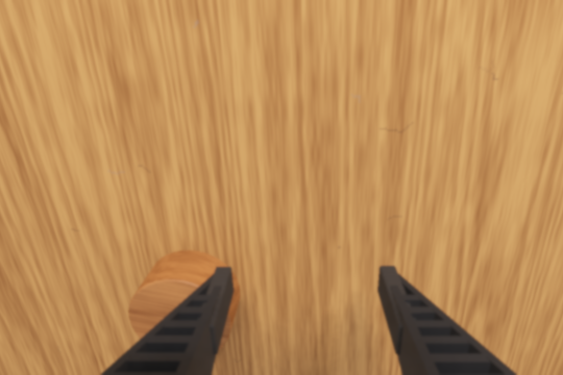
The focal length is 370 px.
* **fingertips to the point at (299, 143):** 6 centimeters
* **the cylinder left/right of gripper:** left
* **gripper nearer the point at (238, 219) vs the point at (264, 368):** the point at (238, 219)
* **the cylinder distance to camera:** 16 centimeters
